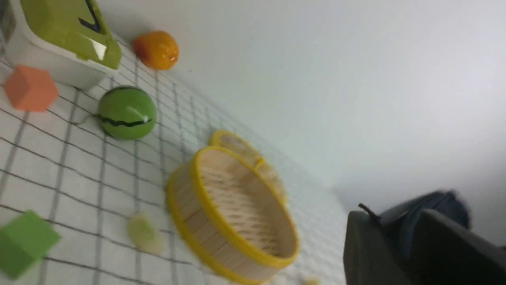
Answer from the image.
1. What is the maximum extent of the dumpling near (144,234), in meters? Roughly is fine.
0.05 meters
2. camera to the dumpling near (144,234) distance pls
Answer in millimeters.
425 millimeters
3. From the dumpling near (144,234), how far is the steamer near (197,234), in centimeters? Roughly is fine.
7 centimeters
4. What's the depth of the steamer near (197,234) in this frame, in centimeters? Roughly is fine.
47 centimeters
